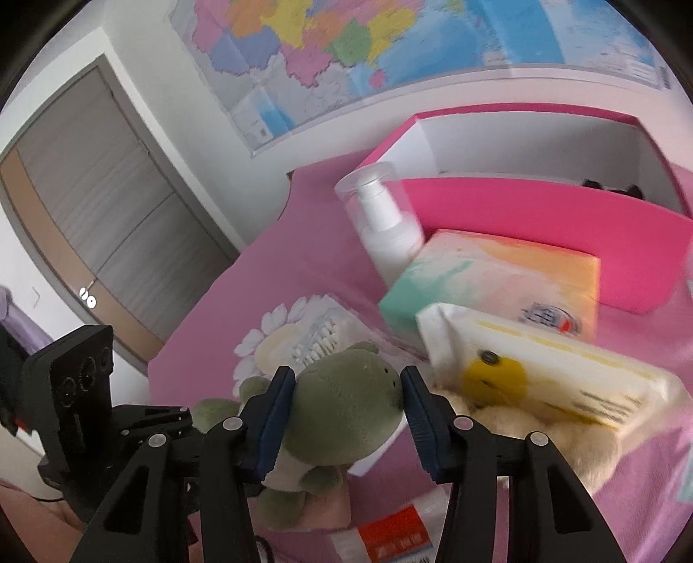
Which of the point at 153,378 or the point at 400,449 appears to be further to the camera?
the point at 153,378

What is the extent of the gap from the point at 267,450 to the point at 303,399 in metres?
0.033

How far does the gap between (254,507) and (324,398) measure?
9.3 cm

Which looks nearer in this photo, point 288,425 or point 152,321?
point 288,425

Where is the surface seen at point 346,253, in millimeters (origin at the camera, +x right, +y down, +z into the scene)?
(-2, -60, 316)

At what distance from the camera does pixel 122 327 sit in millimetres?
1056

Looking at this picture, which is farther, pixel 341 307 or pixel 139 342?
pixel 139 342

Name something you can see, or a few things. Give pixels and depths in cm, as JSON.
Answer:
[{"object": "pink box", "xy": [542, 225], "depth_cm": 12.9}]

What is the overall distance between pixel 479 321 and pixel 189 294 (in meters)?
1.537

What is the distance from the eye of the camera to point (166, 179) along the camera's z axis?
1.047 metres

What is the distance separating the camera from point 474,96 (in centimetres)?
23.9

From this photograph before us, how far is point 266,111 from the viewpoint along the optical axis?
492 mm

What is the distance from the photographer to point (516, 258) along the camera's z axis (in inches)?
5.29

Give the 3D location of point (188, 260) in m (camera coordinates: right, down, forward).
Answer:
(-0.874, -0.240, 1.262)

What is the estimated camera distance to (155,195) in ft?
3.400

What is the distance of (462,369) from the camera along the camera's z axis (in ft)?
0.399

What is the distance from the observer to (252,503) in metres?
0.115

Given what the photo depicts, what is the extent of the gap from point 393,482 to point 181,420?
17.7cm
